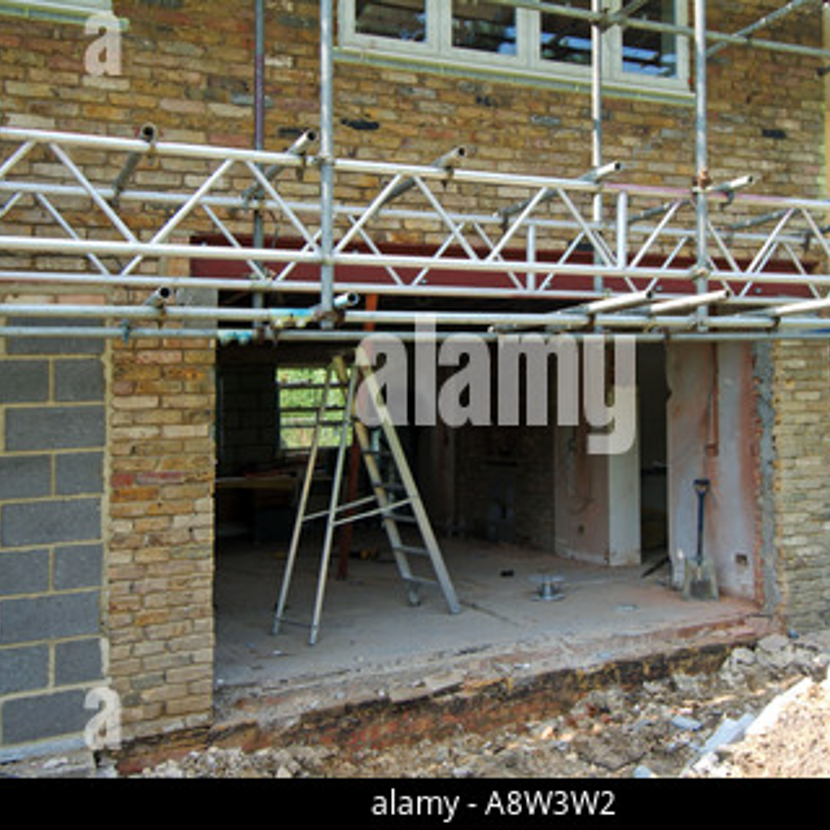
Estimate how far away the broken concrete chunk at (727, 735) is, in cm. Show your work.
Edges: (700, 747), (755, 717)
Physical size ~ 34.3 cm
Apparent size = sqrt((755 - 700)**2 + (747 - 717)**2) = 63 px
Focal length ~ 940 px
Distance = focal length * physical size / apparent size = 940 * 34.3 / 63 = 511.8 cm
